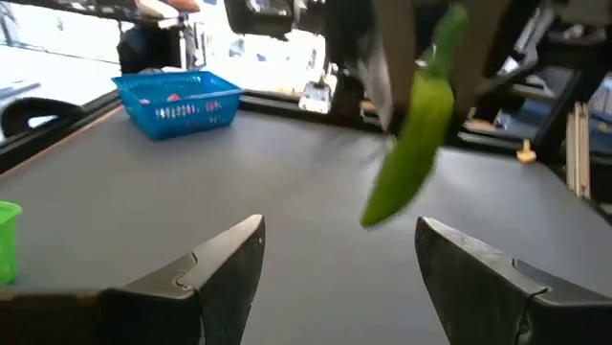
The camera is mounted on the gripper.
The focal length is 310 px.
in-hand camera vertical offset from the gripper's centerline to the green pepper at (414, 129): Up 39 millimeters.
the green pepper at (414, 129) offset left or right of the jaws: Right 18 millimeters.
